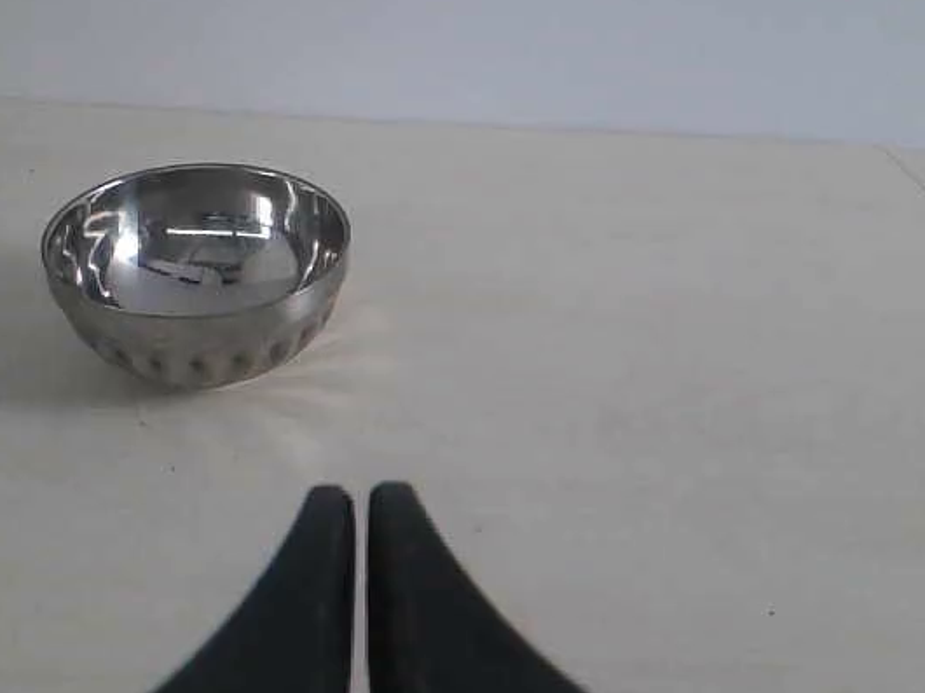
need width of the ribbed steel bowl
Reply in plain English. Somewhere near 12.5 centimeters.
